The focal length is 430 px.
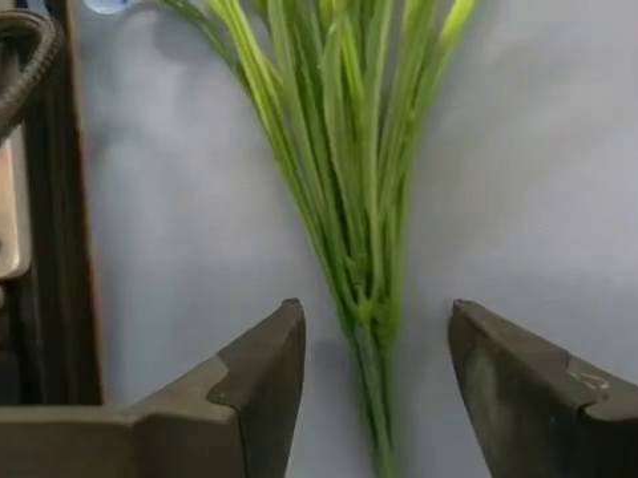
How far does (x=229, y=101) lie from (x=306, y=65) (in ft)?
0.086

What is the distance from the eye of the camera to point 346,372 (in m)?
0.109

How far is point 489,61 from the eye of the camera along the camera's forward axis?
10.4cm

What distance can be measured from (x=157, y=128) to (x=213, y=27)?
0.033 meters

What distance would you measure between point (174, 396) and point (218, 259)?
0.063 metres

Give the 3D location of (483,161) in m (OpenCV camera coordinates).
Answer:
(0.040, -0.019, 0.103)

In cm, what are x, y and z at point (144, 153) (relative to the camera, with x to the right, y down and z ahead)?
(-5.1, -2.5, 12.9)

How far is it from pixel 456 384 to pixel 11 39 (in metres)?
0.147

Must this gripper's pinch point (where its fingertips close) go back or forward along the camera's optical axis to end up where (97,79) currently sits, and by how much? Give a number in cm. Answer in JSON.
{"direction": "forward", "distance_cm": 2.7}

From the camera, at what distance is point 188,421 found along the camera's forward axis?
43mm

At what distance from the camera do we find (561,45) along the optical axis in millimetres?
99

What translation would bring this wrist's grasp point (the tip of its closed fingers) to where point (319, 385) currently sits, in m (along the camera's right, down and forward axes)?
(-0.015, 0.018, 0.002)

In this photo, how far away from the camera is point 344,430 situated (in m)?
0.109

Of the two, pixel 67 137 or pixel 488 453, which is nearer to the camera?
pixel 488 453

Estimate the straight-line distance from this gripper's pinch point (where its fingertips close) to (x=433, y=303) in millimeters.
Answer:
14

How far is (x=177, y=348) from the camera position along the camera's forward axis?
0.124 metres

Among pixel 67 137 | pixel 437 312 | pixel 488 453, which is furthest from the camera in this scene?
pixel 67 137

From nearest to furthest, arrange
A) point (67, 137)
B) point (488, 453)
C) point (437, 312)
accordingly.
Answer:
point (488, 453) → point (437, 312) → point (67, 137)

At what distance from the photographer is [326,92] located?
106 mm

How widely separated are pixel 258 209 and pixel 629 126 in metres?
0.092

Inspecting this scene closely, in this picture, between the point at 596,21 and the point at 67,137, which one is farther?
the point at 67,137

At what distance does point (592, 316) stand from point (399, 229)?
0.048 meters

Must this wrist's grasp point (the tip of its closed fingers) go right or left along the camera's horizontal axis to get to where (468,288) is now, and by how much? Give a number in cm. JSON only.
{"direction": "right", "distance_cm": 2.1}

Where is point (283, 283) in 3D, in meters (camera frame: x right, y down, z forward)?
(-0.009, 0.012, 0.116)

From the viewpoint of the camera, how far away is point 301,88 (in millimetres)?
110

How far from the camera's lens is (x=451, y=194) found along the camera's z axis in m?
0.105
